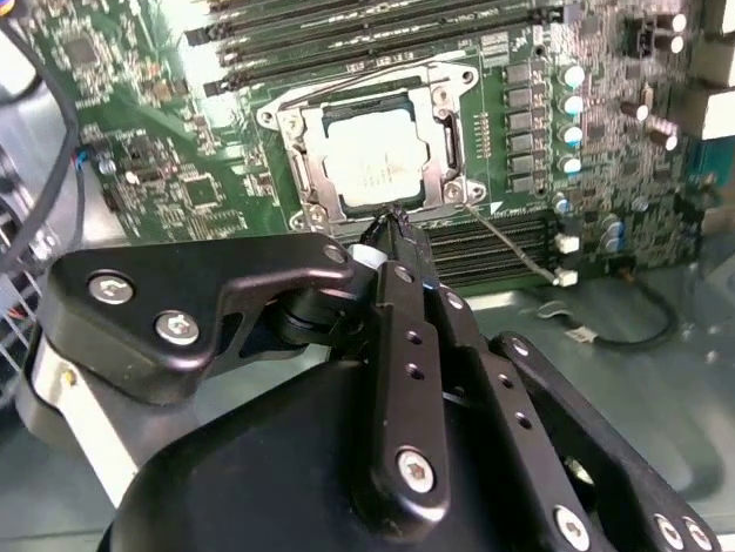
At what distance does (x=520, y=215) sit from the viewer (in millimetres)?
243

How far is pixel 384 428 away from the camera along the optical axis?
6.9cm

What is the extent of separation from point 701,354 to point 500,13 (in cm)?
17.0

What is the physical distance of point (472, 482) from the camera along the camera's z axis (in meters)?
0.077

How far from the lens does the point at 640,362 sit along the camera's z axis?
0.208 meters

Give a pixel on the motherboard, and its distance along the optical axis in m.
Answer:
(167, 172), 0.235 m

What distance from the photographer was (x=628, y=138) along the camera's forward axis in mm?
222

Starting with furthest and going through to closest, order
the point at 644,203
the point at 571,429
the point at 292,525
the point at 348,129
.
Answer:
the point at 644,203 > the point at 348,129 > the point at 571,429 > the point at 292,525

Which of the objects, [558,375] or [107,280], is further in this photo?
[558,375]

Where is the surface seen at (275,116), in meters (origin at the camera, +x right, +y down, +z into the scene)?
(-0.043, -0.075, 0.218)

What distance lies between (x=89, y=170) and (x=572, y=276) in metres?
0.263

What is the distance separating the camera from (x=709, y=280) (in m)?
0.204

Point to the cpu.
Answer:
(372, 154)

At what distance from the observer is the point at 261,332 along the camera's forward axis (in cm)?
11.1

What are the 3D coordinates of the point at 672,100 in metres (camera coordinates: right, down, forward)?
(0.140, -0.081, 0.211)

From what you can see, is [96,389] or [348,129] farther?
[348,129]

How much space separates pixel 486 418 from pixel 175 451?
55 millimetres

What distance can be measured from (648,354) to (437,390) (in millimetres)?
171

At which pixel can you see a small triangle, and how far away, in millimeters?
(494, 206), 241 millimeters

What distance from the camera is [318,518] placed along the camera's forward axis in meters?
0.060
